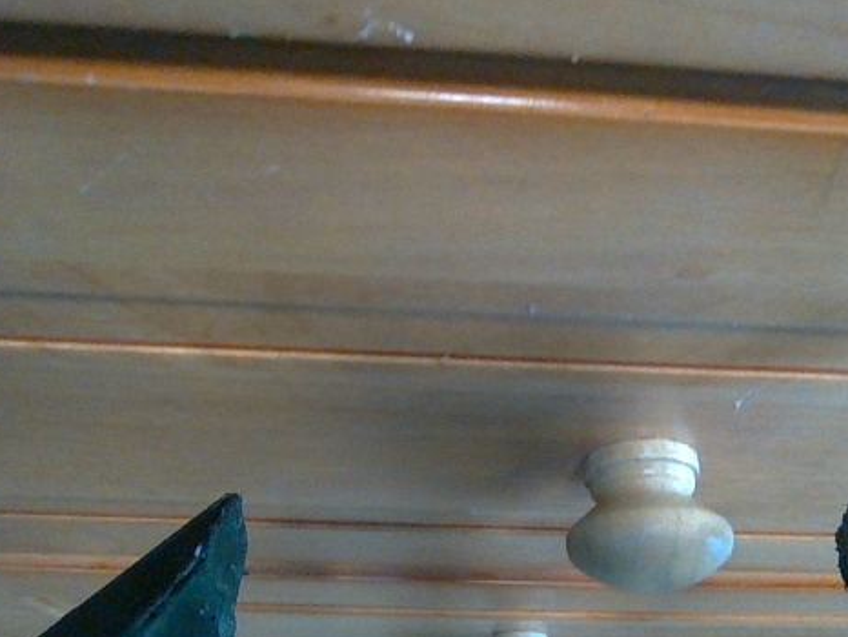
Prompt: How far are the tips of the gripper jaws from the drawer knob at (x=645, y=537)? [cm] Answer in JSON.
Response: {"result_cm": 1.7}

